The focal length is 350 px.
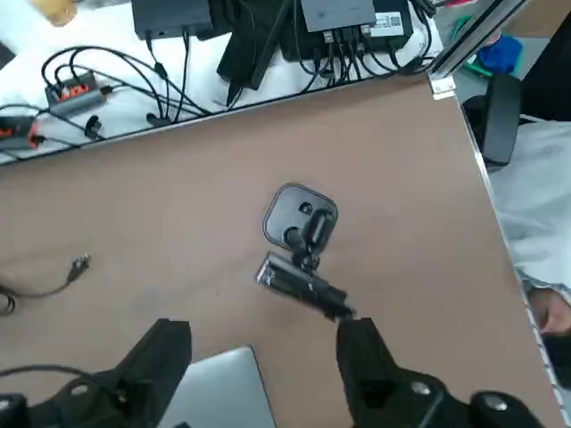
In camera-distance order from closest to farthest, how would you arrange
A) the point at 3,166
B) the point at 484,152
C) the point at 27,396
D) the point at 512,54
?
the point at 27,396 < the point at 3,166 < the point at 484,152 < the point at 512,54

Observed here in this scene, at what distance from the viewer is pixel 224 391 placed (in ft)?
1.981

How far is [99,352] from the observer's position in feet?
1.982

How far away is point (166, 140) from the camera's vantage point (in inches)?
26.13

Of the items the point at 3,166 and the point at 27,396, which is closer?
the point at 27,396

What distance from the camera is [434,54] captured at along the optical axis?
0.743m

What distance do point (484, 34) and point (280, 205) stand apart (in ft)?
1.478

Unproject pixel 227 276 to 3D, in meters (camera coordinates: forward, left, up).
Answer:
(0.641, 0.112, -0.110)

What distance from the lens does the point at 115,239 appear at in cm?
63.1

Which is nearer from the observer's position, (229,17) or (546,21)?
(229,17)

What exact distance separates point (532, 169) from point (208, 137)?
72.1 cm

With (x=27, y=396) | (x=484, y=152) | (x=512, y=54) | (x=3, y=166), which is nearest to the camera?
(x=27, y=396)

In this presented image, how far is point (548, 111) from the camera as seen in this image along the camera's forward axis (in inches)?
39.33

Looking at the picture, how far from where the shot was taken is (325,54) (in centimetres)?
68.7

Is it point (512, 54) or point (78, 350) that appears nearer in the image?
point (78, 350)

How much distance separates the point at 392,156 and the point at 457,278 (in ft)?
0.903

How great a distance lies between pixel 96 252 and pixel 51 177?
0.544 ft

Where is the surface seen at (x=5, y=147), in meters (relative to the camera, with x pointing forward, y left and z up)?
(0.619, 0.511, 0.127)

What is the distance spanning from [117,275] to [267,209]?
0.299 metres

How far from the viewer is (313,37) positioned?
0.662 m

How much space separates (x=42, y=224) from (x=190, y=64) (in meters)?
0.413

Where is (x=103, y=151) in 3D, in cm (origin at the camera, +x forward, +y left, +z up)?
(65.0, 35.1, 12.6)

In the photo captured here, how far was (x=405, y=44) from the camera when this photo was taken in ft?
2.369
